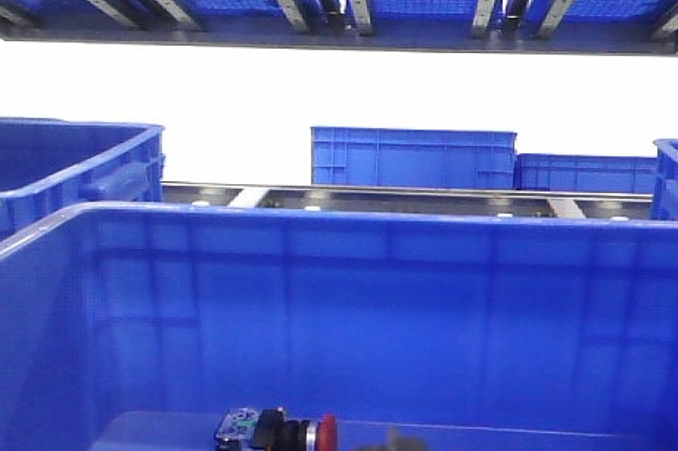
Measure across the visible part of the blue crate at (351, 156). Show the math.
True size ~ 42.0 cm
Edge pixels: (313, 155), (514, 161)
Size in the image = sqrt((514 - 313)**2 + (161 - 155)**2) = 201 px
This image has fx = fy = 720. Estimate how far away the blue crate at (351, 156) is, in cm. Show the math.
Depth = focal length * true size / size in the image = 720 * 42.0 / 201 = 150.4 cm
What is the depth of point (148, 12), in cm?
203.9
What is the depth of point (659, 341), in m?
0.497
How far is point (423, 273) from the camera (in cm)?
48.9
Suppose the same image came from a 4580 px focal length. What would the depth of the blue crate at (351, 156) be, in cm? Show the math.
Depth = focal length * true size / size in the image = 4580 * 42.0 / 201 = 957.0 cm
